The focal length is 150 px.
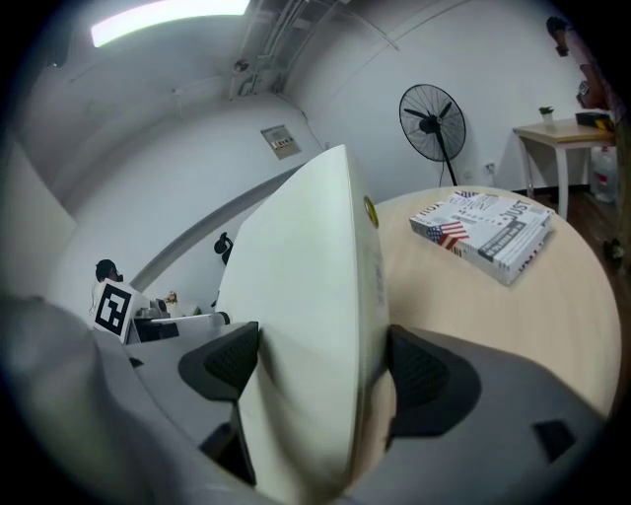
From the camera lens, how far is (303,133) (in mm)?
2019

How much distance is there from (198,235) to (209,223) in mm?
185

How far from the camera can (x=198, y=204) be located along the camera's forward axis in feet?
4.452

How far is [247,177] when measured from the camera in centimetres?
163.5

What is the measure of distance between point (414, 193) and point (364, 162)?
1774mm

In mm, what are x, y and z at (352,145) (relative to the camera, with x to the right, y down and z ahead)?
(506, -1554, 1859)

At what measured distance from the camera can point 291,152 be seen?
1.938m

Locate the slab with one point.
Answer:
(307, 267)

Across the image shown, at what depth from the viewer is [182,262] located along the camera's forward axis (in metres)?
1.335

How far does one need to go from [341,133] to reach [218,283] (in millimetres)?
2619

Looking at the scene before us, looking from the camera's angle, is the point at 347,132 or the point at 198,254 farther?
the point at 347,132

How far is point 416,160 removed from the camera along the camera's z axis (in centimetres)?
143.3

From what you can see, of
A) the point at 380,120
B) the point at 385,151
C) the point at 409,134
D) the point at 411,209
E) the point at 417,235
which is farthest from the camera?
the point at 385,151

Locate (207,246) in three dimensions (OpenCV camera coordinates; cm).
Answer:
(-126.9, -7.3, 148.7)

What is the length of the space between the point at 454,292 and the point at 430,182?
6.619 feet

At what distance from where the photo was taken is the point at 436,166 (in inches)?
51.68

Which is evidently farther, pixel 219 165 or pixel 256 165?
pixel 256 165

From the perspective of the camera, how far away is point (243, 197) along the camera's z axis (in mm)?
1684
